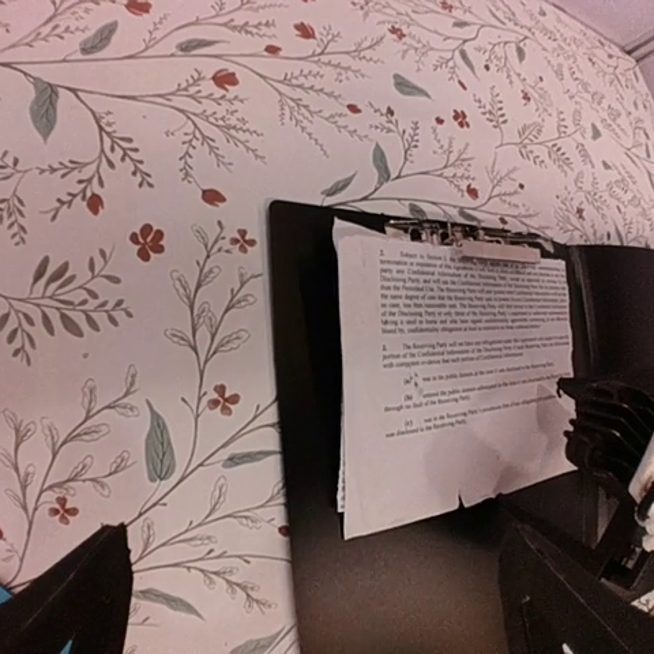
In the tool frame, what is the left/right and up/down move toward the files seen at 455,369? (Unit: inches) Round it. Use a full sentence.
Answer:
To line the gripper up with the files seen at 455,369 in its own frame, it should move 3 in right and 2 in down.
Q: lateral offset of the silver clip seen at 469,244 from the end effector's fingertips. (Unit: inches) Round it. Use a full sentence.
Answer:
In the left-right direction, the silver clip seen at 469,244 is displaced from the claw by 4 in right.
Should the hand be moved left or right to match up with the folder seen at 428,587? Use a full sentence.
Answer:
In the photo, the folder seen at 428,587 is found to the right of the gripper.
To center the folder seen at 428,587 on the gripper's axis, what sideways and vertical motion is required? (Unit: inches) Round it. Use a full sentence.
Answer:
The in-plane displacement from the gripper axis to the folder seen at 428,587 amounts to 2 in right and 6 in down.
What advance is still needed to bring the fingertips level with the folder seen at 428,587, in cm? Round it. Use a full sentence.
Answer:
Measured along the approach axis, the fingertips are short of the folder seen at 428,587 by 8 cm.
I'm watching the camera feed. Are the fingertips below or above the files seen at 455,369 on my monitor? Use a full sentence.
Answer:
The fingertips appear below the files seen at 455,369 in the picture.
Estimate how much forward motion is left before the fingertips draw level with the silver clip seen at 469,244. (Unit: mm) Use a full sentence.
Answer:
Only counting the approach direction, the silver clip seen at 469,244 is forward of the fingertip plane by 198 mm.
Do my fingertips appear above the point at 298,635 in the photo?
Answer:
Yes.
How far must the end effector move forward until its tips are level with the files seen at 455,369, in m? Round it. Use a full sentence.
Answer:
The forward distance from the fingertips along the approach axis to the files seen at 455,369 is 0.15 m.
